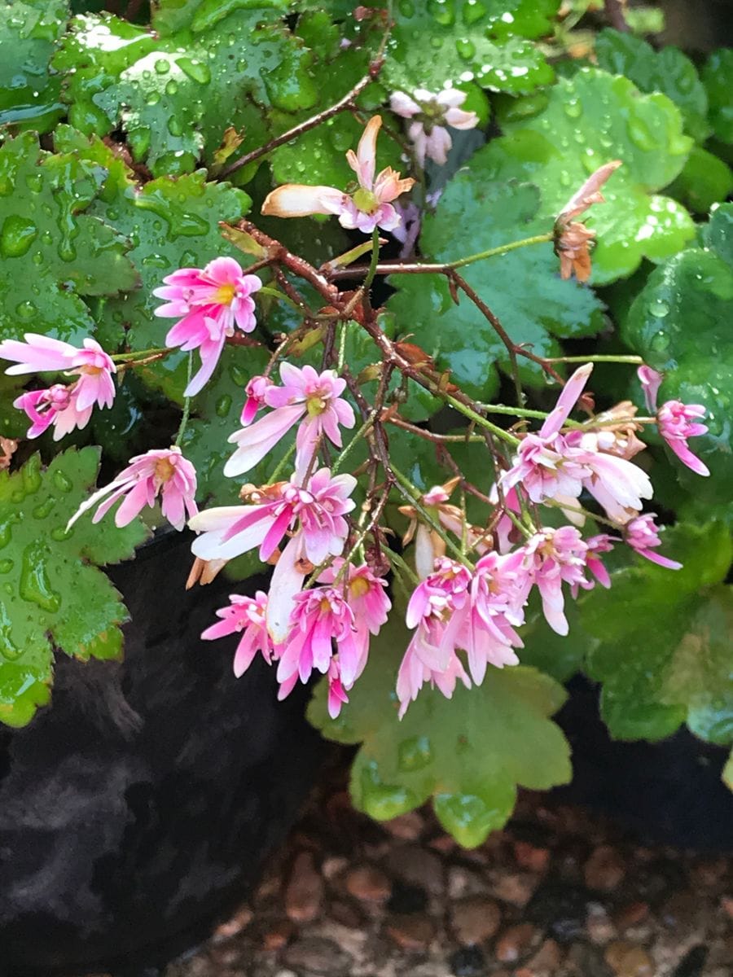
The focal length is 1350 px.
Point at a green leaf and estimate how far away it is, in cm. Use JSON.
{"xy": [157, 243], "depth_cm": 30.9}
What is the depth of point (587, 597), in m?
0.39
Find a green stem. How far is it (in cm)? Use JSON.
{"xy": [500, 250], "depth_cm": 29.7}
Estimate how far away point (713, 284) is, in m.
0.34
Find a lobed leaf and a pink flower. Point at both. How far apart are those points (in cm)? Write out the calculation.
Lobed leaf: at (449, 742), depth ≈ 38.6 cm
Pink flower: at (280, 519), depth ≈ 26.1 cm
Difference in the image plane ≈ 7.7 cm
Depth difference = 38.6 - 26.1 = 12.5 cm
Total distance = √(difference in the image plane² + depth difference²) = √(7.7² + 12.5²) = 14.7 cm
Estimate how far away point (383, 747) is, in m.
0.39
